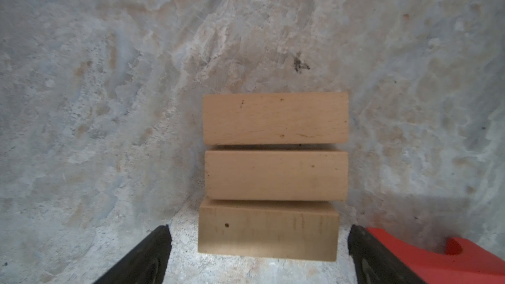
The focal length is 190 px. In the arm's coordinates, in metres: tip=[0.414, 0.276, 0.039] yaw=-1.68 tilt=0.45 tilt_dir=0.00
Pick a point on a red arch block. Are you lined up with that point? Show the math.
Red arch block: pixel (467, 264)
Spot straight below the gripper: (257, 227)
Offset right in the image ~ 0.103 m
Offset up in the image ~ -0.011 m
Image right, in the arm's axes = (cos(yaw), sin(yaw)) = (cos(-1.68), sin(-1.68)) = (-0.109, -0.994)
Image up, in the arm's axes = (-sin(yaw), cos(yaw)) = (0.994, -0.109)
Move = offset right * image right + offset up * image up = 0.103 * (-0.109, -0.994) + (-0.011) * (0.994, -0.109) = (-0.022, -0.101) m
New position = tip + move = (0.414, 0.276) + (-0.022, -0.101) = (0.392, 0.175) m
Length of the move = sqrt((-0.022)**2 + (-0.101)**2) = 0.103 m
Lined up (within 0.02 m)? 0.103 >= 0.02, so no
